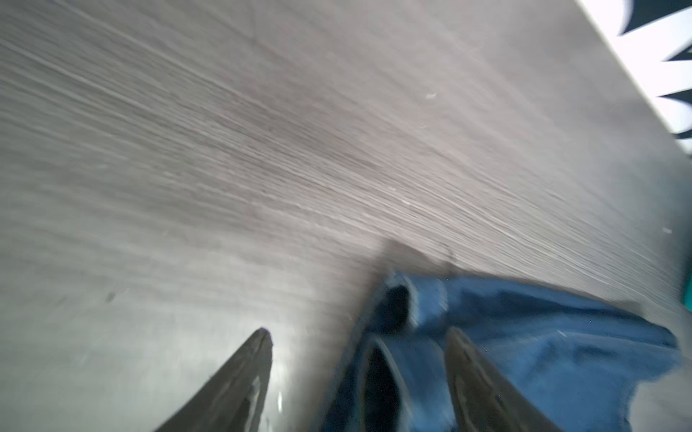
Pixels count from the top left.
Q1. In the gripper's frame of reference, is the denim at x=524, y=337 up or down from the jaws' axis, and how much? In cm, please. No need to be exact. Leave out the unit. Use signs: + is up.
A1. -10

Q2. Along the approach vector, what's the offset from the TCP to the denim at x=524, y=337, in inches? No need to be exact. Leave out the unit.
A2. 3

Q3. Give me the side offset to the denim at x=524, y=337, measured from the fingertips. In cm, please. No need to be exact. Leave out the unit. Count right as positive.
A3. 15

